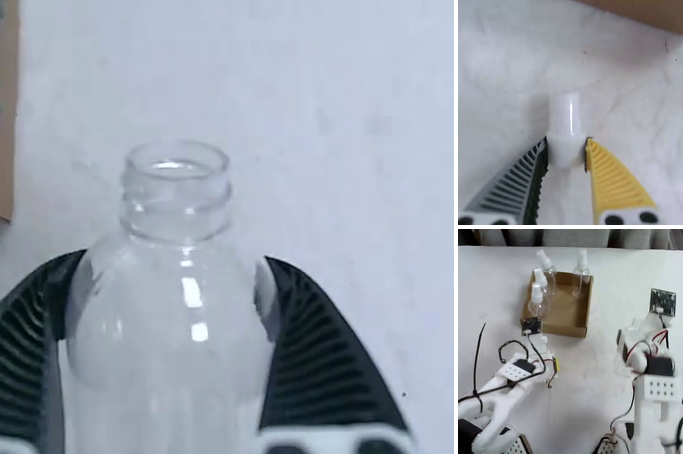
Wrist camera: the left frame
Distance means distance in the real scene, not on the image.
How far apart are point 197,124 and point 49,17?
0.328ft

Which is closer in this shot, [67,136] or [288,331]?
[288,331]

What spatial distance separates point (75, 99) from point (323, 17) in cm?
12.9

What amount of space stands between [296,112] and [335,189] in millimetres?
42

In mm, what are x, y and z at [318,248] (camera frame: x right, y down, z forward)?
(40, 9, 247)

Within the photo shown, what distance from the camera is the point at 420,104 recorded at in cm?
26.1

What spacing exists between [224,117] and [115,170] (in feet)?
0.19

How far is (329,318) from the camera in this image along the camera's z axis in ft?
0.38

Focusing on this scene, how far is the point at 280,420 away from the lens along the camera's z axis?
0.09 m

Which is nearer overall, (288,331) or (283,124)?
(288,331)

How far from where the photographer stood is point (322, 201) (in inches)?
9.94

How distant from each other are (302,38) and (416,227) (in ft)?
0.35

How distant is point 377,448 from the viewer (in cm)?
8.0

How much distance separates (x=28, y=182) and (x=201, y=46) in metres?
0.11

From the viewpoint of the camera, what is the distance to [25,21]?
28.0 centimetres

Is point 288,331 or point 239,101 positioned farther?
point 239,101

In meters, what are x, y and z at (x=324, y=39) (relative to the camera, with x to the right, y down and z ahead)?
(0.047, -0.091, 0.270)

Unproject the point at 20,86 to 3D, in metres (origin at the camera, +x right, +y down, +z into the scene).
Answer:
(-0.105, -0.072, 0.271)

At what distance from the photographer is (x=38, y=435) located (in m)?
0.08

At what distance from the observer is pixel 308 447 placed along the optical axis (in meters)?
0.08

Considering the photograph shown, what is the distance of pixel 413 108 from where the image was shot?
0.857 ft
